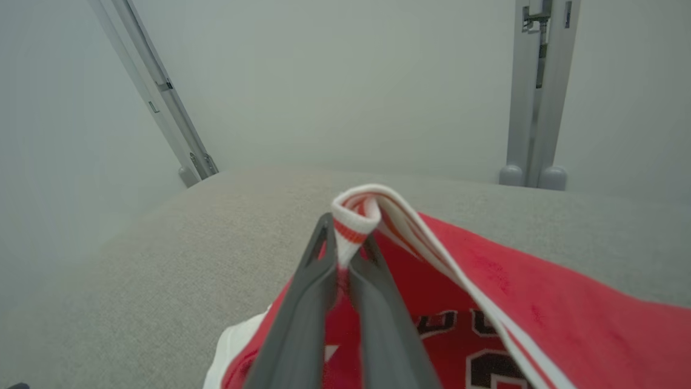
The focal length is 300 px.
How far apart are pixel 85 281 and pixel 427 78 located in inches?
23.86

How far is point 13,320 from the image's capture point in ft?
1.001

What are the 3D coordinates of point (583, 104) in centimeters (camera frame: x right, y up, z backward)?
(37.2, 14.1, -47.5)

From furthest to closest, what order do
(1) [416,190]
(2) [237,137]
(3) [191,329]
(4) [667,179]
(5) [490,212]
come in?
(2) [237,137], (4) [667,179], (1) [416,190], (5) [490,212], (3) [191,329]

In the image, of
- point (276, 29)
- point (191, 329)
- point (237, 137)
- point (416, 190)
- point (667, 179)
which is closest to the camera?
point (191, 329)

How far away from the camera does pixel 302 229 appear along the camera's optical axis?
30.7 centimetres

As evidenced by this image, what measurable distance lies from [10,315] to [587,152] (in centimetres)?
85.3

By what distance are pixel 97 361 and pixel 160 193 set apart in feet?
2.654

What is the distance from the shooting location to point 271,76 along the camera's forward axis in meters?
0.740

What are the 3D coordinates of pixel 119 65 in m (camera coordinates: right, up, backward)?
(-0.622, 0.354, -0.779)

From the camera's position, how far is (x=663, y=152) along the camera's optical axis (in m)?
0.452

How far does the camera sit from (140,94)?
843 millimetres

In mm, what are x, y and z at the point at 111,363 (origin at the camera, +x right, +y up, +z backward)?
(-191, -137, -226)

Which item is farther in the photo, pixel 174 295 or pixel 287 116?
pixel 287 116

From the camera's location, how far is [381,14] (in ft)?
1.766

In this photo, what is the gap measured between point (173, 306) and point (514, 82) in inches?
22.67

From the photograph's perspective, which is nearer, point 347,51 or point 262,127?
point 347,51

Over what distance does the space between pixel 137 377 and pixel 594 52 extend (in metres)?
0.653

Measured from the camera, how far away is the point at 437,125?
0.609m

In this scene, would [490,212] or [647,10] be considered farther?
[647,10]

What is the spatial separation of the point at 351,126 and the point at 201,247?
47.8cm

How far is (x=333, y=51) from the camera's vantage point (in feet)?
2.048

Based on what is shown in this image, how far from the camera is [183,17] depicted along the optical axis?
754 millimetres
